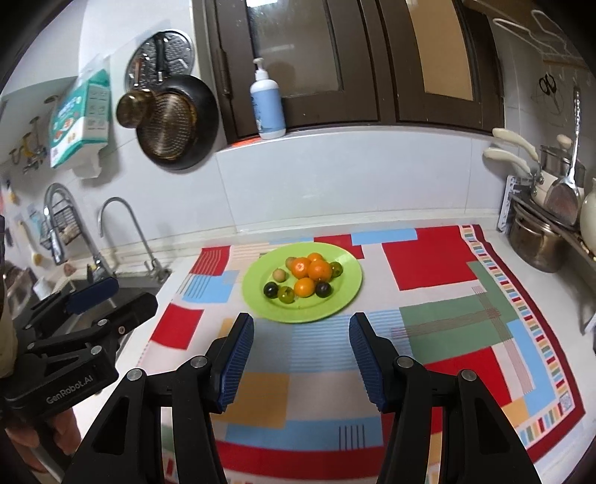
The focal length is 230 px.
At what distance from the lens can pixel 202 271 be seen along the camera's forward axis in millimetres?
495

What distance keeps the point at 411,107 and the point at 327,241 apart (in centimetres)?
38.3

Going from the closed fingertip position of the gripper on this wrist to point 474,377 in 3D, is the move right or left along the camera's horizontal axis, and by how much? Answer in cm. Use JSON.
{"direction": "right", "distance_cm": 6.4}

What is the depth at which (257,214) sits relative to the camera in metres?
0.522

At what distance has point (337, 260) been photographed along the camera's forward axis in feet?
1.461

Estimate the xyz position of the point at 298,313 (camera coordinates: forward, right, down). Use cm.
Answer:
(34.4, -0.5, 8.8)

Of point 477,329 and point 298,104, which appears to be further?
point 298,104

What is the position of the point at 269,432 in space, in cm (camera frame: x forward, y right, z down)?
(20.6, -3.7, 20.5)

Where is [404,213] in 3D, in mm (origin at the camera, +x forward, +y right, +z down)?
(490, 239, -100)

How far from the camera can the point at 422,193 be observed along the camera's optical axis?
462 millimetres

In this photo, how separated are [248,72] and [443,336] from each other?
63.3cm

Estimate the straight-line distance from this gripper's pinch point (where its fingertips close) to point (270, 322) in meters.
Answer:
0.239

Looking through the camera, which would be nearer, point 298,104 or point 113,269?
point 298,104

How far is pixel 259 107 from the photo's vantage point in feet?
1.266

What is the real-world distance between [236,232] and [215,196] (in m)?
0.104

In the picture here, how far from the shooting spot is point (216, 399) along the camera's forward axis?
62 mm

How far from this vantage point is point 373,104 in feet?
1.360

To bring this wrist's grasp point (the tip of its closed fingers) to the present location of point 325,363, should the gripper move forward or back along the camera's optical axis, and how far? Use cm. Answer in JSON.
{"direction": "forward", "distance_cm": 15.2}

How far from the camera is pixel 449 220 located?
0.473m

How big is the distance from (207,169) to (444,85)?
61.3cm

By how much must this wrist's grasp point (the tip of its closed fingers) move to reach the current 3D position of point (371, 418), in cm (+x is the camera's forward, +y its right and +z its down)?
(7.6, 7.9, 14.9)

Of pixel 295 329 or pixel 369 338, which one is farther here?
pixel 295 329

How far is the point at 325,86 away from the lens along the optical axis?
0.412 metres

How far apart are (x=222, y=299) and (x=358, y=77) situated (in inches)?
21.75

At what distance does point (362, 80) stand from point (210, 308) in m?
0.575

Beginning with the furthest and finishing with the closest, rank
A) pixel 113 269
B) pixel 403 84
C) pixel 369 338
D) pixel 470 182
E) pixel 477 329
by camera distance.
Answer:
pixel 113 269 > pixel 470 182 > pixel 403 84 > pixel 477 329 > pixel 369 338

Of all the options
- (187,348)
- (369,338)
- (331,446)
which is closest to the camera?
(369,338)
